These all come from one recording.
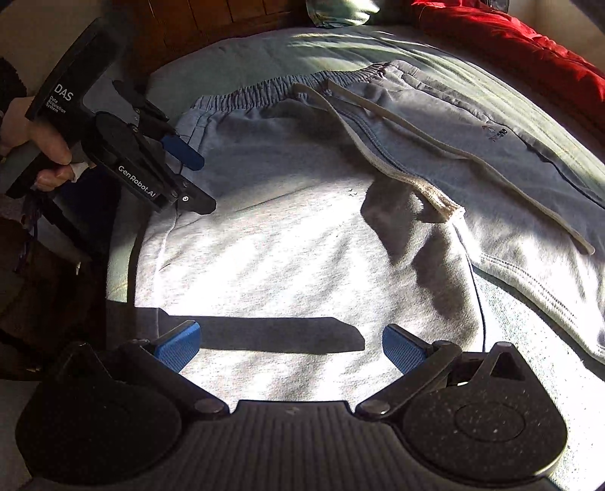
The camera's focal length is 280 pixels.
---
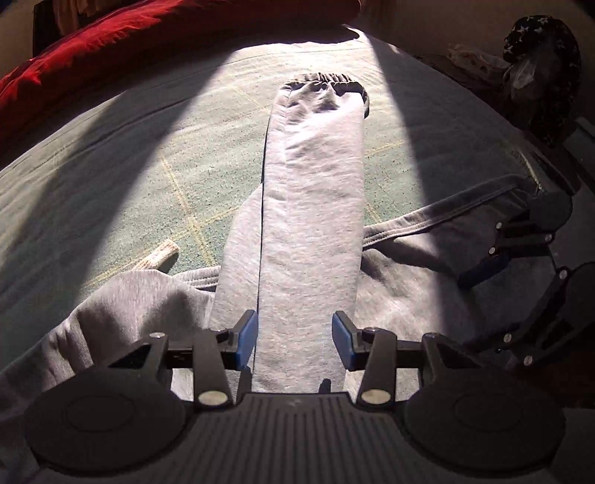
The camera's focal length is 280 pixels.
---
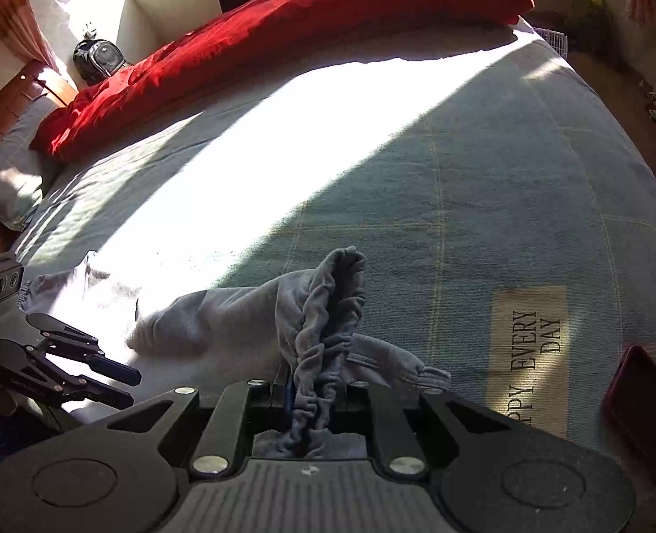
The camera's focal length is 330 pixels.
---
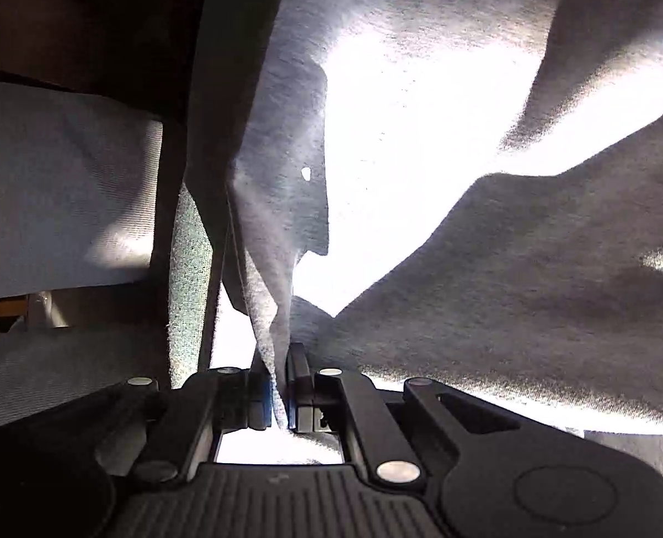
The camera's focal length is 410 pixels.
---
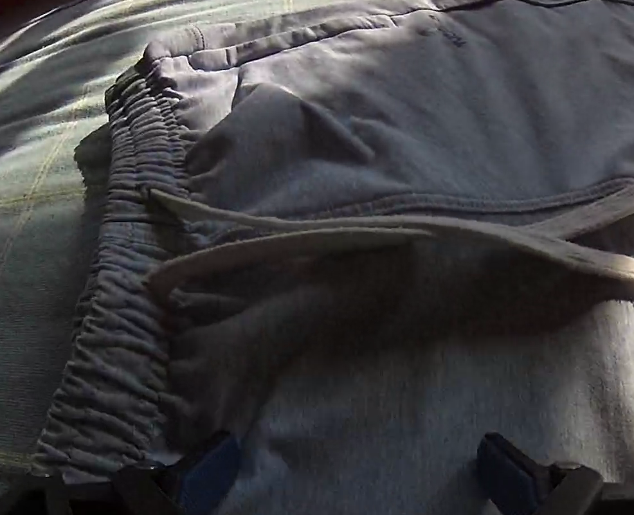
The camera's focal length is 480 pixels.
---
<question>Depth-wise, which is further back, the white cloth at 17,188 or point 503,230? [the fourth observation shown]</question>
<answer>The white cloth at 17,188.</answer>
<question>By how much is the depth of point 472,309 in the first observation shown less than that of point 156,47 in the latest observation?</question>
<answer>116 mm.</answer>
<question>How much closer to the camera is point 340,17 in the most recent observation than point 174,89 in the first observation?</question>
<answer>169 mm.</answer>
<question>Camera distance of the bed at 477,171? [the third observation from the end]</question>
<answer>352 mm.</answer>
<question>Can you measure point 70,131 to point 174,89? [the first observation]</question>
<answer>464 mm.</answer>
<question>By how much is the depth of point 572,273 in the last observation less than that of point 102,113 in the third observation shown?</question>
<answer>681 mm.</answer>
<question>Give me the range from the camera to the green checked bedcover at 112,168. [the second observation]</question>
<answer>285 mm.</answer>
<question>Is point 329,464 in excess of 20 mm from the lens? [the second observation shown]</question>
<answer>Yes.</answer>
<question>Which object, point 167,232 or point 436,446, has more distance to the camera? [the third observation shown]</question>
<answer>Point 167,232.</answer>
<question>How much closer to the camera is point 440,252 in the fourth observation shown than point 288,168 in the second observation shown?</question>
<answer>131 mm.</answer>
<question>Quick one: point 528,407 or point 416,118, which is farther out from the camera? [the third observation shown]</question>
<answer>Point 416,118.</answer>
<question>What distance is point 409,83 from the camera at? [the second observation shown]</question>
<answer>477 mm.</answer>
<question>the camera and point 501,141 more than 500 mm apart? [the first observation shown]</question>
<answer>No.</answer>
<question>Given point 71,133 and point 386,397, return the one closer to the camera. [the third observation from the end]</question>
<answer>Point 386,397.</answer>
